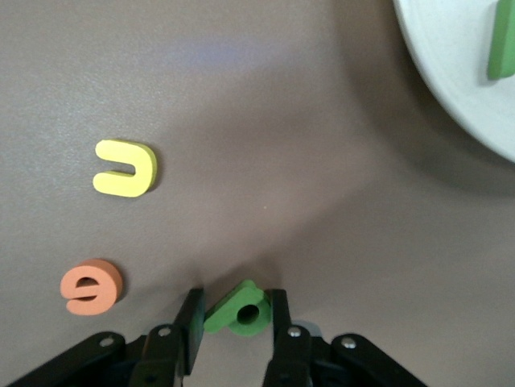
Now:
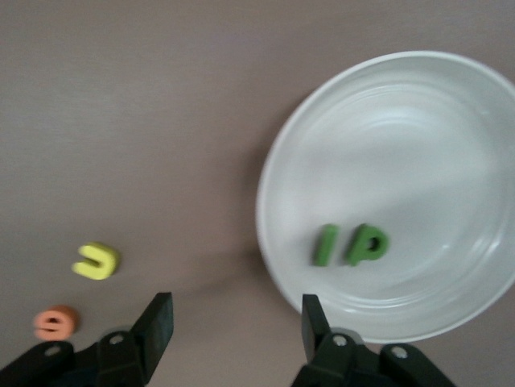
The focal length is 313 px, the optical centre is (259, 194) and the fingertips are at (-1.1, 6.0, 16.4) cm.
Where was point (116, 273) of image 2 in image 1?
[159, 183]
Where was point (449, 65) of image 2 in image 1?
out of view
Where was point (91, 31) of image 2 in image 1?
out of view
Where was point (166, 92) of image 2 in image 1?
out of view
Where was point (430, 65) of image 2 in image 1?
out of view
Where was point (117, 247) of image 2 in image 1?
[153, 140]
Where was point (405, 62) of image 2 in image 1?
out of view
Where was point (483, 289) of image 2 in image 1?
out of view
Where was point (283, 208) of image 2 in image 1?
out of view
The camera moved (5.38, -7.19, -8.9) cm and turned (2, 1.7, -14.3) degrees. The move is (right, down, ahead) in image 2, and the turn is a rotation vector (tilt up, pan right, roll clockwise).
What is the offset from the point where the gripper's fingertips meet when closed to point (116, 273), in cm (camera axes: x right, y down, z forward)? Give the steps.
In image 1: (159, 183)
Lens distortion: small
Corrected for the turn = (159, 183) rotated by (-2, -1.7, 14.3) degrees = (153, 168)
Parallax in y = 168 − 273 = -105 px
Pixels from centre = 168 − 194 = -26 px
Depth = (focal length × move down − pixels from centre × move ahead) ÷ parallax = (313 × (-7.19) − (-26) × (-8.9)) ÷ (-105) = (-2250.47 − 231.4) ÷ (-105) = -2481.87 ÷ (-105) = 23.6 cm
Right of the camera = (x − centre x) × depth ÷ focal length = (116 − 259) × 23.6 ÷ 313 = -10.8 cm
Down from the camera = (y − centre y) × depth ÷ focal length = (273 − 194) × 23.6 ÷ 313 = 6.0 cm
Offset = (right, down, depth) − fingertips = (-10.8, 6.0, 23.6) − (-1.1, 6.0, 16.4) = (-9.7, 0.0, 7.2) cm
Would the fingertips close on that exact spot? no
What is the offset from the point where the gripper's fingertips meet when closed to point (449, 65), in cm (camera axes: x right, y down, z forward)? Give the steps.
In image 1: out of view, so can't triangulate
Depth ≈ 19.0 cm
Right of the camera ≈ 11.7 cm
Down from the camera ≈ -7.9 cm
Offset = (right, down, depth) − fingertips = (11.7, -7.9, 19.0) − (-1.1, 6.0, 16.4) = (12.8, -13.9, 2.6) cm
Would the fingertips close on that exact spot? no
